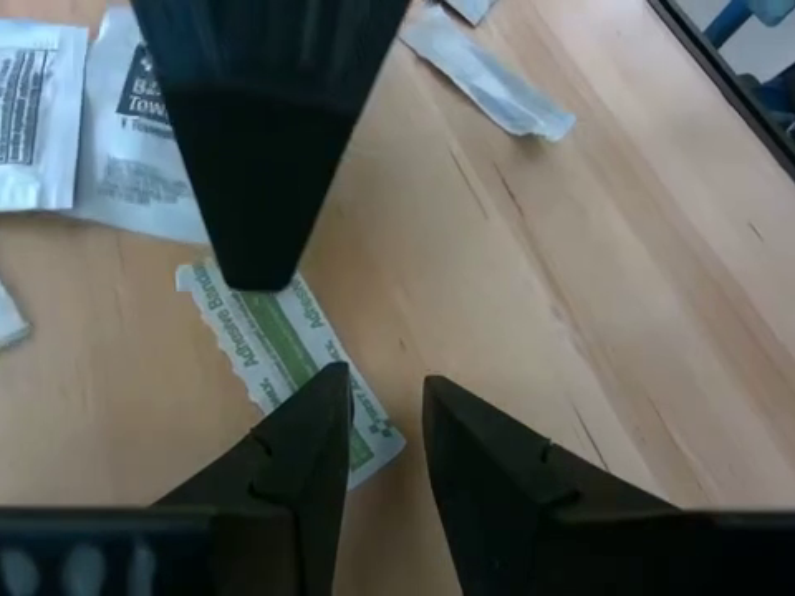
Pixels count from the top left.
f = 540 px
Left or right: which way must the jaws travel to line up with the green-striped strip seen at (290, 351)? Left
